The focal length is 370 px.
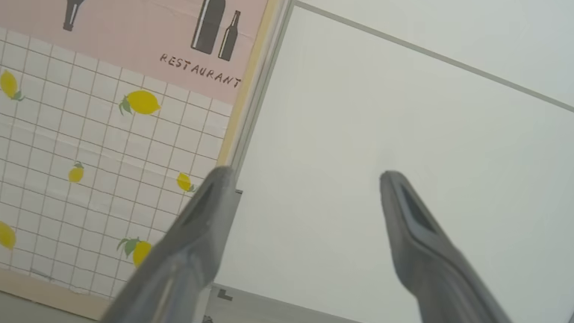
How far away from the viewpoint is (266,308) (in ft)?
3.64

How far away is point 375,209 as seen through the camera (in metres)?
1.03

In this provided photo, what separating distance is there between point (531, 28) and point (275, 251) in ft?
3.00

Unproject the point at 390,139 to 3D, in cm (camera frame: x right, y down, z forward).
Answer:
(27.9, -5.8, 98.8)

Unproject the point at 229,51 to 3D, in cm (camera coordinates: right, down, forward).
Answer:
(-12.1, -23.2, 77.3)

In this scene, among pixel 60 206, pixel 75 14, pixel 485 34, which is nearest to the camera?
pixel 75 14

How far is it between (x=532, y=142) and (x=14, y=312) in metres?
1.38

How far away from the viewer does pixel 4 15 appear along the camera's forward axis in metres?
0.74

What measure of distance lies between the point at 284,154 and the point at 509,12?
0.69 metres

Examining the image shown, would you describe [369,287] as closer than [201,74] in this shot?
No

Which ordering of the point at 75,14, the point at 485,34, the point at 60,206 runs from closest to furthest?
the point at 75,14, the point at 60,206, the point at 485,34

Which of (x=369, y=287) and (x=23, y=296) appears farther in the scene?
(x=369, y=287)

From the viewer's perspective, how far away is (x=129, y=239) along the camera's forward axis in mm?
862

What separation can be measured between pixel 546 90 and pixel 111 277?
1.21m

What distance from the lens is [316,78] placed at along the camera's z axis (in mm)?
949

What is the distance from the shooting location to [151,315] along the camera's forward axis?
0.07 metres

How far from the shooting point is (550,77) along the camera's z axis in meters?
0.96

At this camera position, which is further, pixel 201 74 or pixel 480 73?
pixel 480 73

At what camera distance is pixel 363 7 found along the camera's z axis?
0.92 meters

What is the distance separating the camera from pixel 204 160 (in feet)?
2.70

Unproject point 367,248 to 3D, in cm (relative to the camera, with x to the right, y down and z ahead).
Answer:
(23.0, 24.8, 105.8)

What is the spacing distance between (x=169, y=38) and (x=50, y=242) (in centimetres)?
54.6

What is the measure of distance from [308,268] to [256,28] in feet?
2.20
